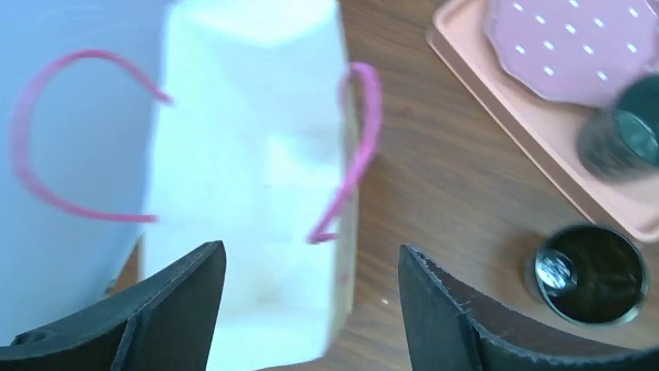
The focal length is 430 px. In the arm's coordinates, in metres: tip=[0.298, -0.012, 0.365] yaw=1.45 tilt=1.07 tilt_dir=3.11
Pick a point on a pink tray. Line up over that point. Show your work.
Pink tray: pixel (642, 208)
Where the gripper would land: (371, 274)
Error right in the picture ≈ 0.287 m
Error up in the picture ≈ 0.067 m
Picture right, in the arm's axes = (cos(yaw), sin(yaw)) = (cos(1.45), sin(1.45)) = (0.121, 0.993)
Picture up, in the arm's axes = (-sin(yaw), cos(yaw)) = (-0.993, 0.121)
Move = error right × picture right + error up × picture up = 0.287 × (0.121, 0.993) + 0.067 × (-0.993, 0.121) = (-0.032, 0.293) m
Target = tip + move = (0.298, -0.012) + (-0.032, 0.293) = (0.266, 0.281) m
Length of the move = √((-0.032)² + 0.293²) = 0.295 m
Lined up before moving (within 0.02 m)? 0.295 ≥ 0.02, so no
